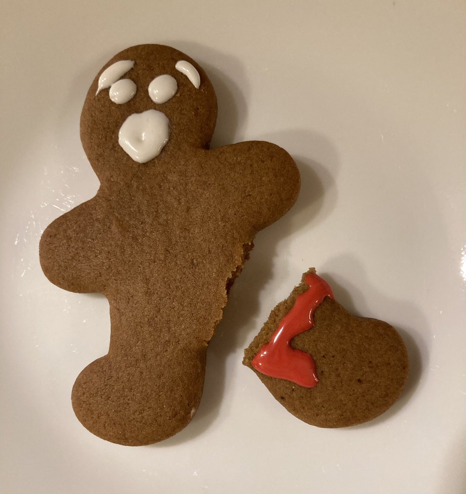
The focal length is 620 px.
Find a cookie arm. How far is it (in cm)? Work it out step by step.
Location: (74, 250)
Edges: (71, 290), (79, 204)
Apparent span = √((79 − 71)² + (290 − 204)²) = 86 px
Physical span ≈ 2.4 cm
Distance = focal length × physical span / apparent span = 620 × 2.4 / 86 = 17.3 cm
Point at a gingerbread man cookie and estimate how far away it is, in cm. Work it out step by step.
Location: (158, 237)
Edges: (134, 444), (179, 53)
Apparent span = √((179 − 134)² + (444 − 53)²) = 394 px
Physical span ≈ 10.9 cm
Distance = focal length × physical span / apparent span = 620 × 10.9 / 394 = 17.2 cm
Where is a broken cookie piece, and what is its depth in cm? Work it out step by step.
Location: (327, 358)
Edges: (265, 324), (397, 398)
Apparent span = √((397 − 265)² + (398 − 324)²) = 151 px
Physical span ≈ 4.1 cm
Distance = focal length × physical span / apparent span = 620 × 4.1 / 151 = 16.8 cm
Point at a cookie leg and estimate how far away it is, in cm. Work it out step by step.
Location: (140, 382)
Edges: (107, 439), (168, 321)
Apparent span = √((168 − 107)² + (439 − 321)²) = 133 px
Physical span ≈ 3.7 cm
Distance = focal length × physical span / apparent span = 620 × 3.7 / 133 = 17.2 cm
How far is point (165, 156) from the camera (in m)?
0.17
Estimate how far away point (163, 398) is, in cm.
16.9
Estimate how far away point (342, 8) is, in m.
0.17
